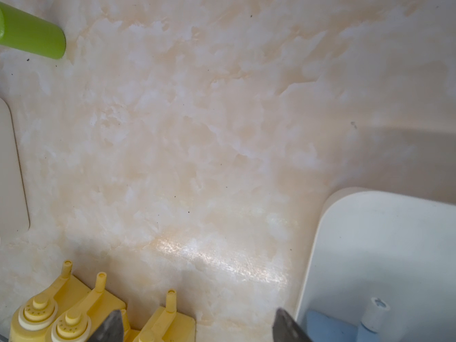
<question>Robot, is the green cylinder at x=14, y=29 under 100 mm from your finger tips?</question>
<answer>Nope.</answer>
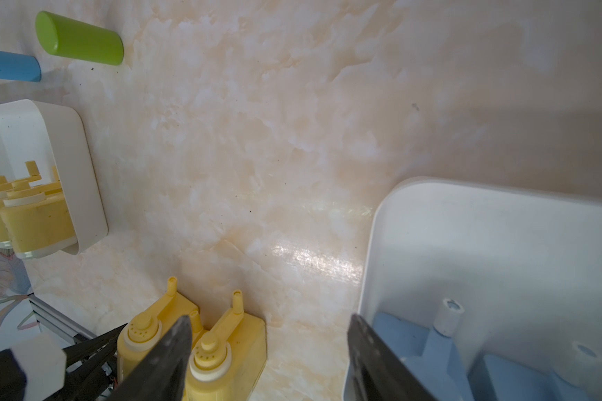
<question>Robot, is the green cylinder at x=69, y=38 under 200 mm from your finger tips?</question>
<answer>Nope.</answer>
